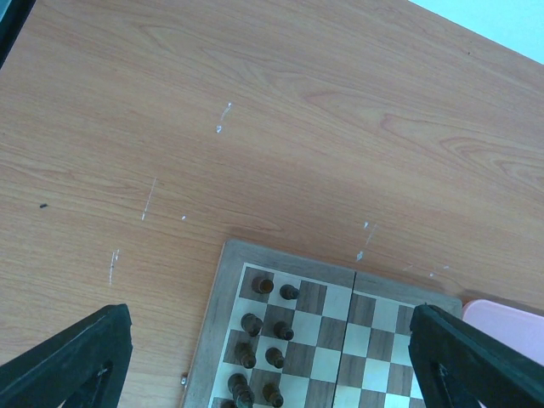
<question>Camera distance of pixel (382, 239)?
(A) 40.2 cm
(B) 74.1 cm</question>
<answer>A</answer>
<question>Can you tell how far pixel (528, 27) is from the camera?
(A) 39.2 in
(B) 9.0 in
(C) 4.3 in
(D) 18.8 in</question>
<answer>D</answer>
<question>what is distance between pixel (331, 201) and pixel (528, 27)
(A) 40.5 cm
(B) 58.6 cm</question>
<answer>A</answer>
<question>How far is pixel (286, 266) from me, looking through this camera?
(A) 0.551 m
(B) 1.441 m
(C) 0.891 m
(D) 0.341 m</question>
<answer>D</answer>
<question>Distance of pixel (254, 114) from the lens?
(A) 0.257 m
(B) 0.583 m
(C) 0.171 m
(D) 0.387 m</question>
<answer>D</answer>
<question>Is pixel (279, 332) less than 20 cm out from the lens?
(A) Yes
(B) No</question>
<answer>B</answer>
